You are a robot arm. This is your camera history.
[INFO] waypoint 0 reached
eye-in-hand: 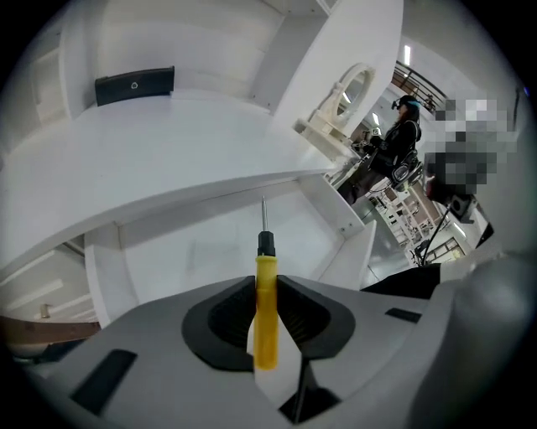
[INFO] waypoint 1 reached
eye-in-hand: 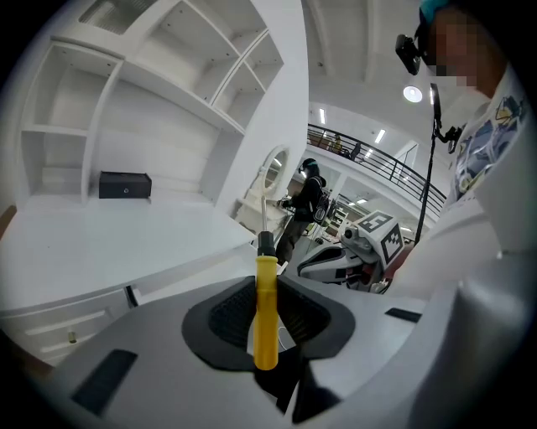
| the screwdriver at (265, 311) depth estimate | 10 centimetres |
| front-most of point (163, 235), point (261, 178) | Point (163, 235) |
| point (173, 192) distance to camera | 68 centimetres |
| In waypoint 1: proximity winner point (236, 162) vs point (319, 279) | Point (319, 279) |
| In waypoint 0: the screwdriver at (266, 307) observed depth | 10 centimetres |
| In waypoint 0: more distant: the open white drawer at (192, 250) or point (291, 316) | The open white drawer at (192, 250) |
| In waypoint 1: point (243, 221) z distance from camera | 144 centimetres |
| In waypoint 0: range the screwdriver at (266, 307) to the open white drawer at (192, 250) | 16 centimetres |
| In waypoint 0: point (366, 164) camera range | 102 centimetres |
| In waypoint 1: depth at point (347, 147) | 358 centimetres |
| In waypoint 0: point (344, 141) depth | 125 centimetres |
